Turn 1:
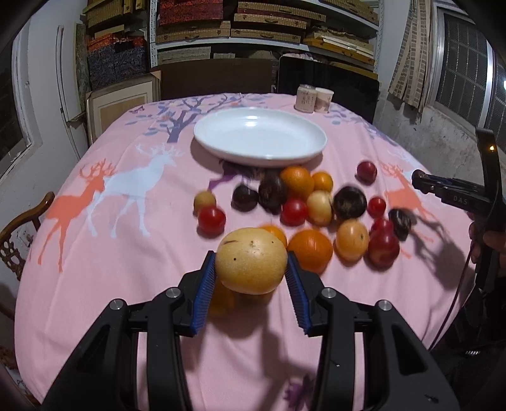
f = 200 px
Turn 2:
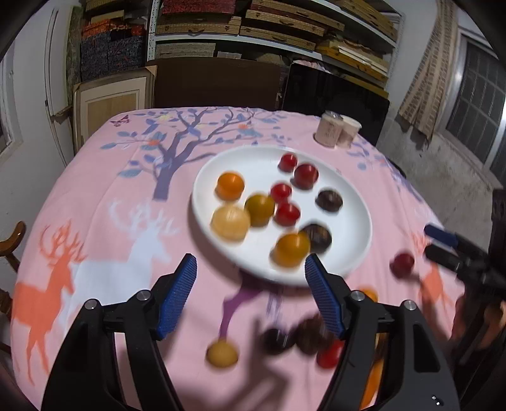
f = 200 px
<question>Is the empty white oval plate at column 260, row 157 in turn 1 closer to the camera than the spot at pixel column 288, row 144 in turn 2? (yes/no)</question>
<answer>Yes.</answer>
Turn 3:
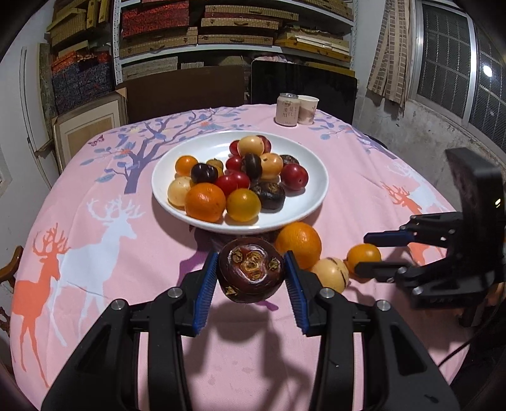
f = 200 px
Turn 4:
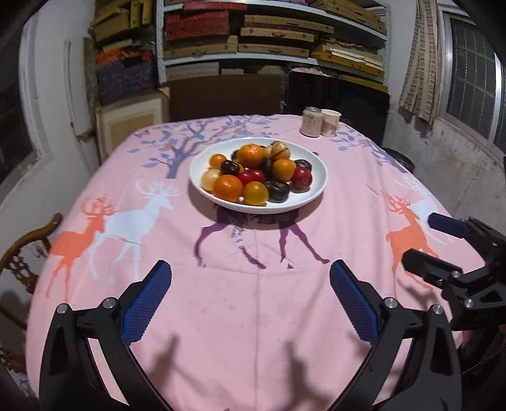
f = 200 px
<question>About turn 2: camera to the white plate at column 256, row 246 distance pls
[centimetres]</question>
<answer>Approximately 22.4 cm.</answer>
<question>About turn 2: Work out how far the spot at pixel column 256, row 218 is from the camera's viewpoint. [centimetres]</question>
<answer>Approximately 23.3 cm.</answer>
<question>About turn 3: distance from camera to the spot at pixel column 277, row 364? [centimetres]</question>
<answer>Approximately 12.1 cm.</answer>
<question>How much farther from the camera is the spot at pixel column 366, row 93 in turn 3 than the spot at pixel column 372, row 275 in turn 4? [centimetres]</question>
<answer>110.1 cm.</answer>
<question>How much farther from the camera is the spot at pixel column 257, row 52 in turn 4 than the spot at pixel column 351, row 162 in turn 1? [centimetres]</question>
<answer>71.7 cm.</answer>
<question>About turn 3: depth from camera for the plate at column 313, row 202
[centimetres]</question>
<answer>Approximately 22.7 cm.</answer>
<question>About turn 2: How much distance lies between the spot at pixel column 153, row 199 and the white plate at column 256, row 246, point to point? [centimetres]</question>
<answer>Approximately 16.1 cm.</answer>
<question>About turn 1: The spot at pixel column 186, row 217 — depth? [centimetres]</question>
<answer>Approximately 22.4 cm.</answer>
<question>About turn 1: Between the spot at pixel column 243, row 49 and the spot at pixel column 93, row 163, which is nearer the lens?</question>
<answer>The spot at pixel column 93, row 163.</answer>
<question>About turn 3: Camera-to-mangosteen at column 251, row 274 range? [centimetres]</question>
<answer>Approximately 10.2 cm.</answer>
